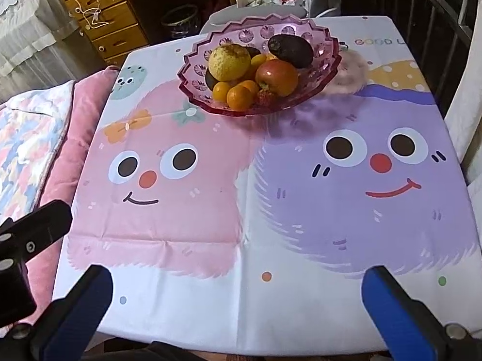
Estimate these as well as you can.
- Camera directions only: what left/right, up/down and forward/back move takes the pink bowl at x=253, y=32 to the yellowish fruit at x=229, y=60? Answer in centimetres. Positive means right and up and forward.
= (-4.5, -10.8, -10.0)
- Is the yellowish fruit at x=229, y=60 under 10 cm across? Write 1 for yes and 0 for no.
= 1
